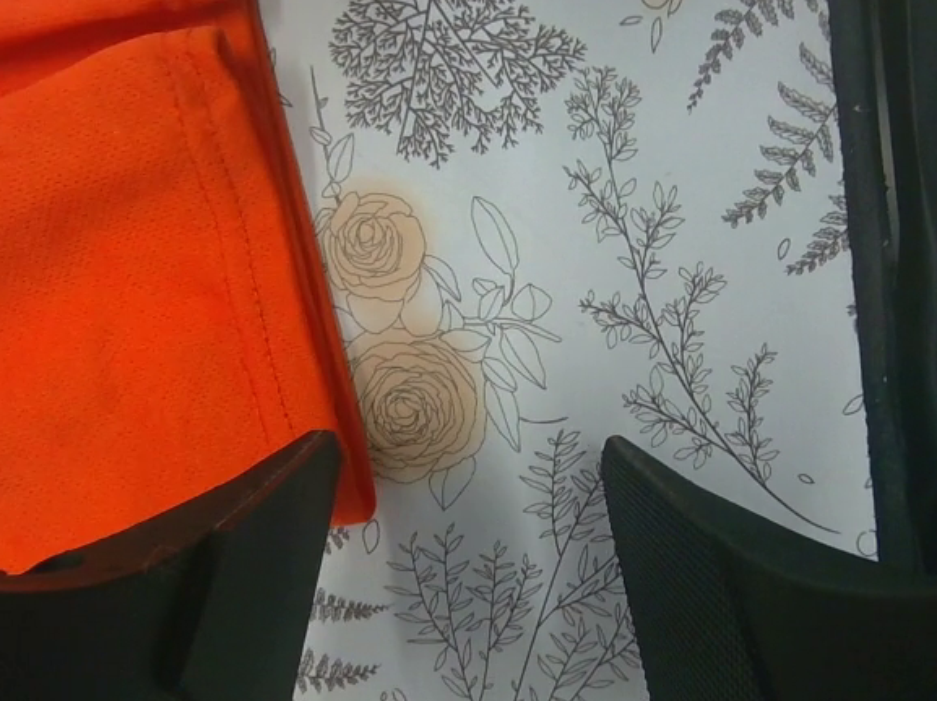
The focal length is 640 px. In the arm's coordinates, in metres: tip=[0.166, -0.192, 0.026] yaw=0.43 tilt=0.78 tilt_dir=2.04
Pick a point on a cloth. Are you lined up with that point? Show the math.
Cloth: at (153, 346)
Where the gripper would land if lowered straight down: (468, 437)
Offset right in the picture ≈ -0.076 m
Offset up in the picture ≈ 0.024 m
Picture right, in the arm's axes = (cos(yaw), sin(yaw)) = (cos(0.43), sin(0.43)) = (0.909, 0.417)
Picture up, in the arm's axes = (-sin(yaw), cos(yaw)) = (-0.417, 0.909)
Move = offset right × picture right + offset up × picture up = -0.076 × (0.909, 0.417) + 0.024 × (-0.417, 0.909) = (-0.079, -0.010) m
Target = tip + move = (0.166, -0.192) + (-0.079, -0.010) = (0.087, -0.202) m
Length of the move = √((-0.079)² + (-0.010)²) = 0.080 m
Lined up (within 0.02 m)? 0.080 ≥ 0.02, so no
